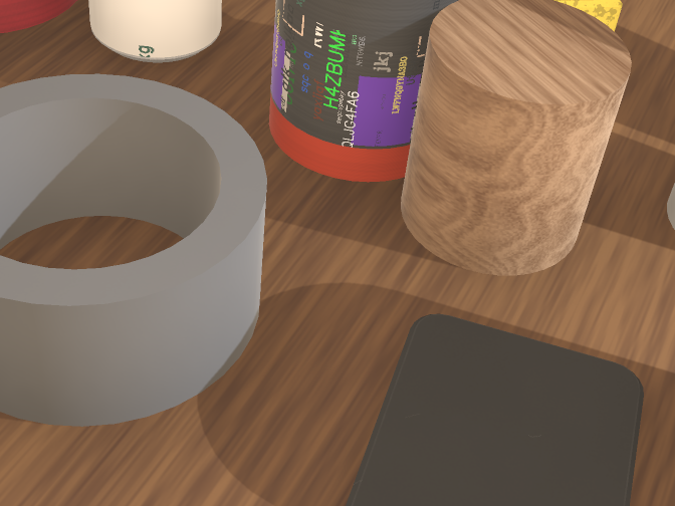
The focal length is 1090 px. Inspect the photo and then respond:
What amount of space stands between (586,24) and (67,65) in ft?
0.66

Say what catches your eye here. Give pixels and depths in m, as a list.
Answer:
- cylinder [510, 132]: 0.326 m

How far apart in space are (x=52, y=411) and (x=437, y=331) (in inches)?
4.51

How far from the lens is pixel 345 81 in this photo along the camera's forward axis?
1.205ft

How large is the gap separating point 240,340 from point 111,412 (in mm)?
44

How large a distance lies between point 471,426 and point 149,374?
0.09m

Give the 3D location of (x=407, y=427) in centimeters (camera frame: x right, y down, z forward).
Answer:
(1.9, 4.9, 30.4)

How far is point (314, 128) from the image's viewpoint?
0.39 metres

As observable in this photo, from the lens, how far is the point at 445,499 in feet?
0.94

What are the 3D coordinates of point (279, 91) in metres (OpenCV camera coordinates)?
(-0.021, -0.058, 0.391)

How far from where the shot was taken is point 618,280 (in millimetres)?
369

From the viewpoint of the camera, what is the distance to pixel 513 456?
300 mm

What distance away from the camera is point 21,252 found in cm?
35.3

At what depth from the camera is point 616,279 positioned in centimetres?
36.9

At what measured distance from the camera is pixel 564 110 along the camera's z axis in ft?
1.05
